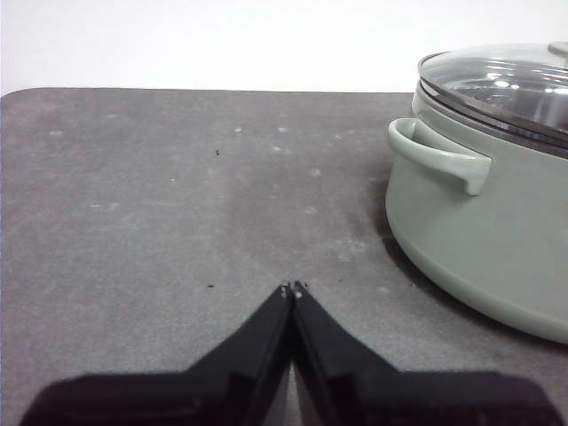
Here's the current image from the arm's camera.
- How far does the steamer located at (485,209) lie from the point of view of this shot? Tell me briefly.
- The camera is separated from the steamer located at (485,209) by 9.5 inches.
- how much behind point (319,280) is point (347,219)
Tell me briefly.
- Taking point (319,280) as the reference, point (347,219) is farther away by 3.0 inches.
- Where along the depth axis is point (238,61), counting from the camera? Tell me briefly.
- The distance from the camera to point (238,61) is 28.8 inches.
